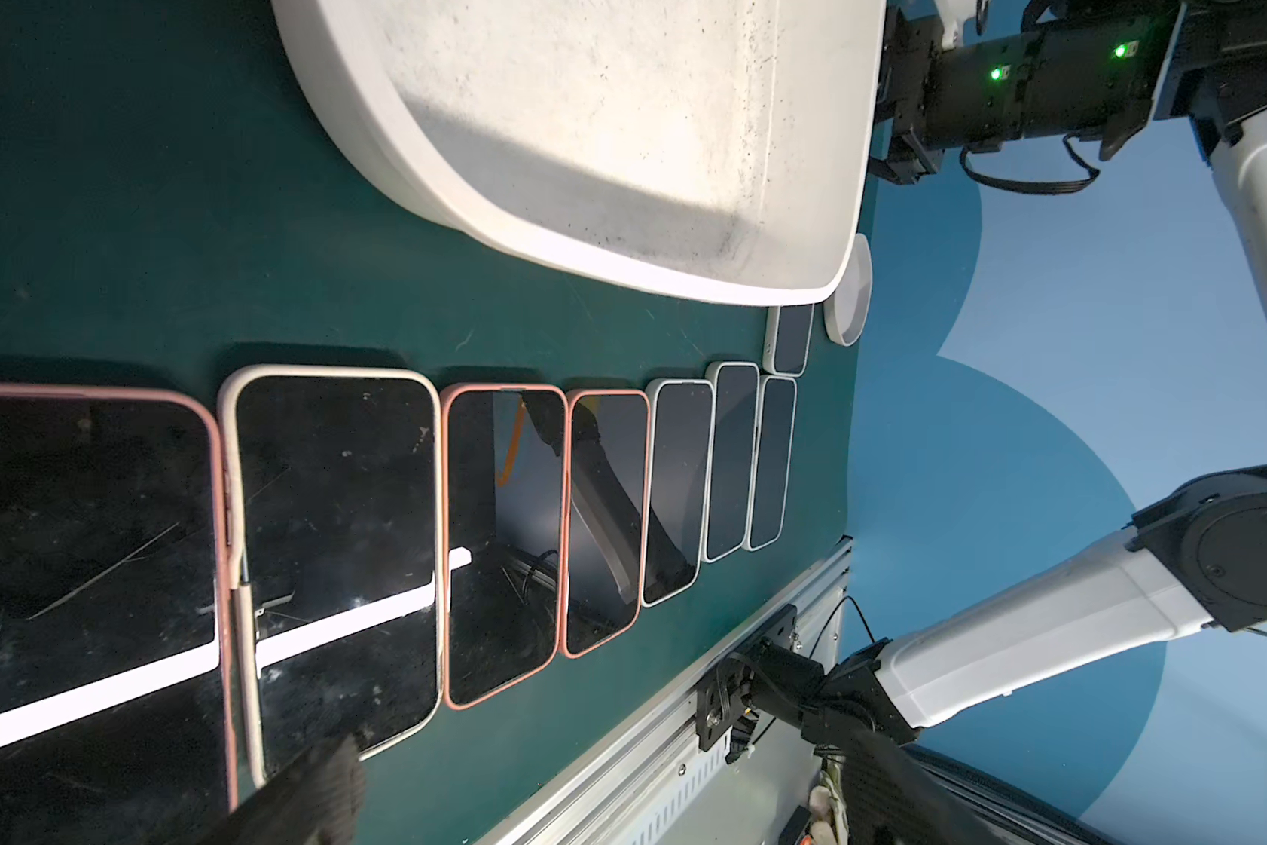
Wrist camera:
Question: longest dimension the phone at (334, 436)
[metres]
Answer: approx. 0.147 metres

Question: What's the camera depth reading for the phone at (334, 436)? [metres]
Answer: approx. 0.188 metres

